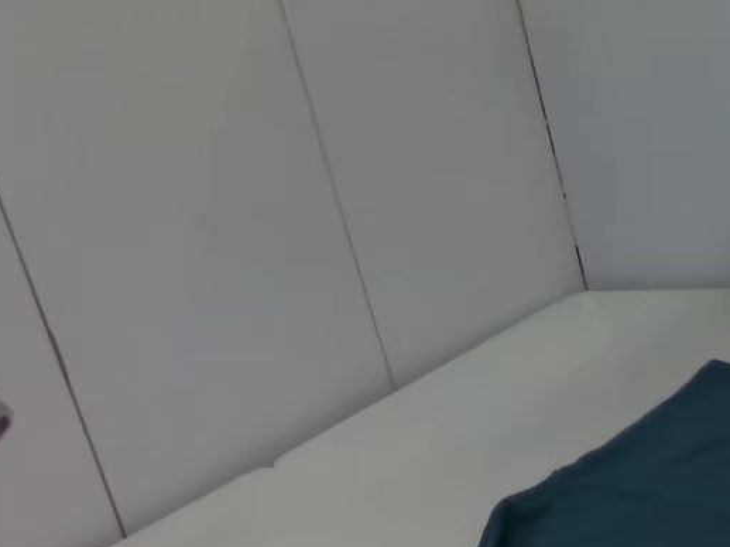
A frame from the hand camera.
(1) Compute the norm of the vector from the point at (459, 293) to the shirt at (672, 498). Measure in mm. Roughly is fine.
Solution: 584
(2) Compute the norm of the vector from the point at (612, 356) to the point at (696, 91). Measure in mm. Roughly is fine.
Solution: 360
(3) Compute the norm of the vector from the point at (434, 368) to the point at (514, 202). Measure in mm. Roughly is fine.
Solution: 283
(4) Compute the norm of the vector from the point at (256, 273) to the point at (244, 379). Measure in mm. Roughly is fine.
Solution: 129
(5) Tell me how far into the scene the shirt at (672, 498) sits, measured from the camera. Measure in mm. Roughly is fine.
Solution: 671
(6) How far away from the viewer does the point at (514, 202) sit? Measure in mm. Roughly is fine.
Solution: 1282
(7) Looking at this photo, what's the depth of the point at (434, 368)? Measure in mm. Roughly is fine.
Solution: 1205
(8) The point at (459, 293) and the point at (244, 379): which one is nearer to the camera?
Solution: point at (244, 379)
